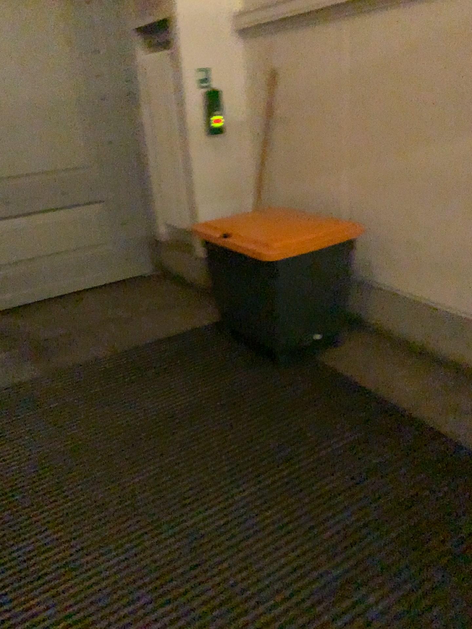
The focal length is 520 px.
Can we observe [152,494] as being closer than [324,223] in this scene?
Yes

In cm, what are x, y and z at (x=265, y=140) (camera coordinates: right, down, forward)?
(21, -118, 363)

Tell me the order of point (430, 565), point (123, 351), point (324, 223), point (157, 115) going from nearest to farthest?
point (430, 565) < point (324, 223) < point (123, 351) < point (157, 115)

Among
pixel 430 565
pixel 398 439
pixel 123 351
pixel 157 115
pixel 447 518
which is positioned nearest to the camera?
pixel 430 565

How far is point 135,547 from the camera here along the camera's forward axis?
67.1 inches

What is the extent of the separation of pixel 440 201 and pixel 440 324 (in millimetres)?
629

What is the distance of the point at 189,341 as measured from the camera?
10.2 feet

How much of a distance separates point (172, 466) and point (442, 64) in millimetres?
2073

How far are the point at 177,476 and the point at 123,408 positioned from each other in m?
0.60

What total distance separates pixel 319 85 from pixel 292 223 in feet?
3.02

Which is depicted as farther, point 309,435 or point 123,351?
point 123,351

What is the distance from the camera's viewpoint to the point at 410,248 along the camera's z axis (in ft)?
8.87

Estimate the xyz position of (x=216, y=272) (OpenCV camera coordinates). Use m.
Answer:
(-0.11, -0.21, 3.15)

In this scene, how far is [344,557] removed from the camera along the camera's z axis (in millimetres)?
1607

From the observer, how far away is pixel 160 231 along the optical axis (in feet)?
13.9

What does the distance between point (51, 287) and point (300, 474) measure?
2.67 m

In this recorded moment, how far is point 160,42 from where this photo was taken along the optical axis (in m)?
3.67

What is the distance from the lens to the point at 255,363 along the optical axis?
9.14 feet

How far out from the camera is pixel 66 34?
350cm

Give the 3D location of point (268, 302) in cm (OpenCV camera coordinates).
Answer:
(17, -3, 263)

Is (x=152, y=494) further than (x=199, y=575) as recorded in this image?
Yes

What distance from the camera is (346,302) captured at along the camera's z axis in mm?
2814

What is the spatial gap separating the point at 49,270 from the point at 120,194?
80 cm
